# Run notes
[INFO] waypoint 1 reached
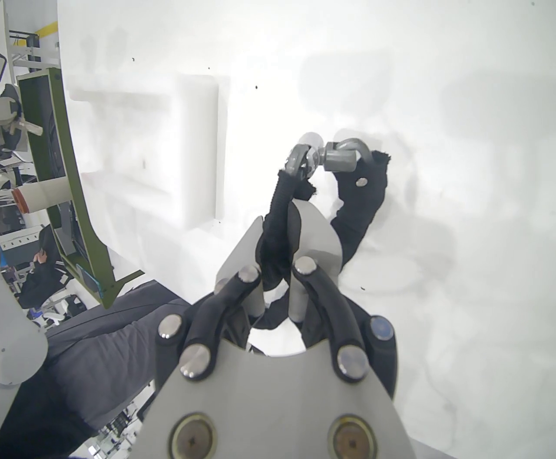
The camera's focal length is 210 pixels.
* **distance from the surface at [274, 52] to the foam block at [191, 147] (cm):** 12
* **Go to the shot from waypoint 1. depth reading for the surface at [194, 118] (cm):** 20
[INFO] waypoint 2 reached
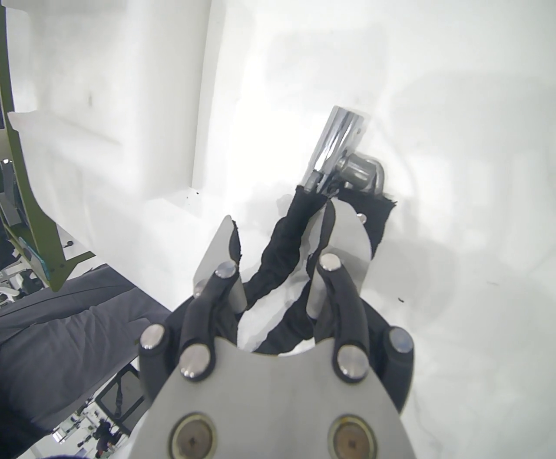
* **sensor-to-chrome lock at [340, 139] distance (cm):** 12
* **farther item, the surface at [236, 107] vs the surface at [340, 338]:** surface at [236, 107]
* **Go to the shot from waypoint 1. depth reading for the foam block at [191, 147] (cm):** 21
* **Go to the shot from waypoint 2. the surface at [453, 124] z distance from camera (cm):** 10
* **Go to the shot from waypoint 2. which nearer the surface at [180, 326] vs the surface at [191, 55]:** surface at [180, 326]
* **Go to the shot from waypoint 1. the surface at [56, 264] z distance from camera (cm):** 216
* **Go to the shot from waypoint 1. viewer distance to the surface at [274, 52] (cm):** 18
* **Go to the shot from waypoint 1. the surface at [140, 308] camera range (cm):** 86
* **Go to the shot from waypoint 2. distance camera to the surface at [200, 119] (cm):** 16
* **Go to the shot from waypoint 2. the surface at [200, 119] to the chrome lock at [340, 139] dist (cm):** 11
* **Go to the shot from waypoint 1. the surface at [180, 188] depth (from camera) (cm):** 22
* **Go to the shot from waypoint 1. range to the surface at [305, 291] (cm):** 8
